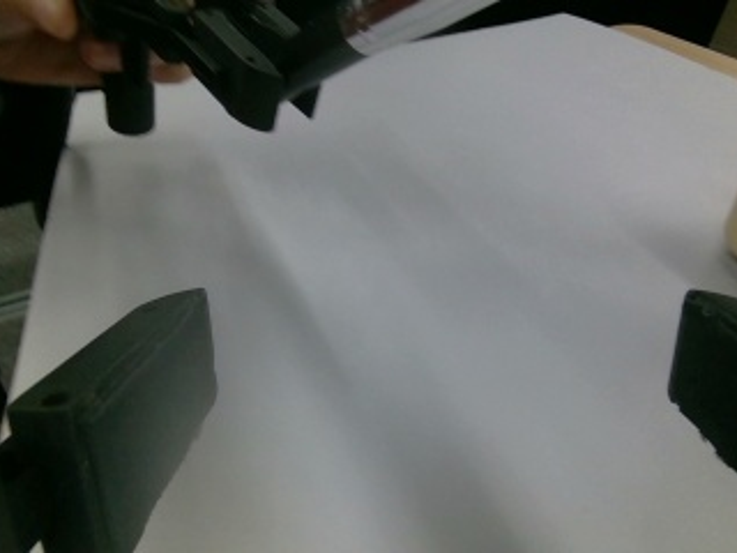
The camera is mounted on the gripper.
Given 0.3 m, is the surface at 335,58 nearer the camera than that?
Yes
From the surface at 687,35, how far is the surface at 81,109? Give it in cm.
About 119.2 cm
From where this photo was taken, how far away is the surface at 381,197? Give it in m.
About 0.292 m
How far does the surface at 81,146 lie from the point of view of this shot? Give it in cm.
About 37.0 cm
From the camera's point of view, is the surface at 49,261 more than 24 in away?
No
